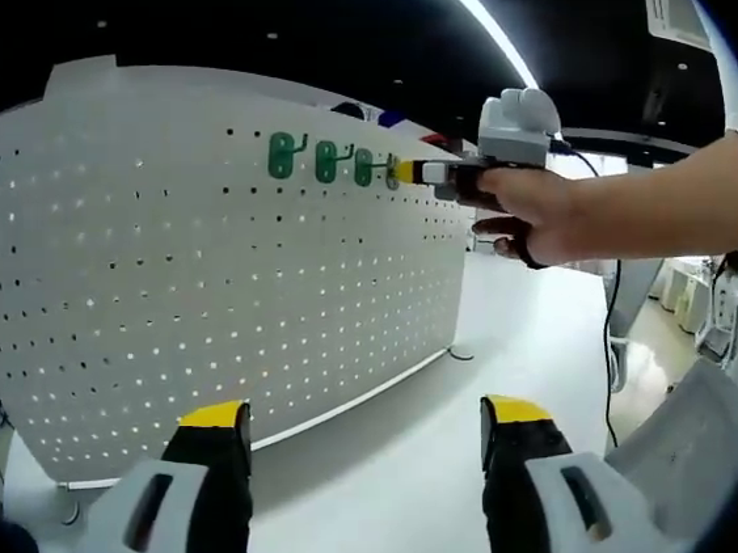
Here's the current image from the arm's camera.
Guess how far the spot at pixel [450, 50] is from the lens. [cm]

About 222.2 centimetres.

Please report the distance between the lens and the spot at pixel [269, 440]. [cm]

I'd say 27.7 centimetres.

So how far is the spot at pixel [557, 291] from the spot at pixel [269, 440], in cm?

About 117.6 centimetres, straight-line.

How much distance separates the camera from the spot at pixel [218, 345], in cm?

It's 22.2 centimetres away.

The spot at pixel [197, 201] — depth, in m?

Maybe 0.186 metres.

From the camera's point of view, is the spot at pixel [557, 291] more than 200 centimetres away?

no

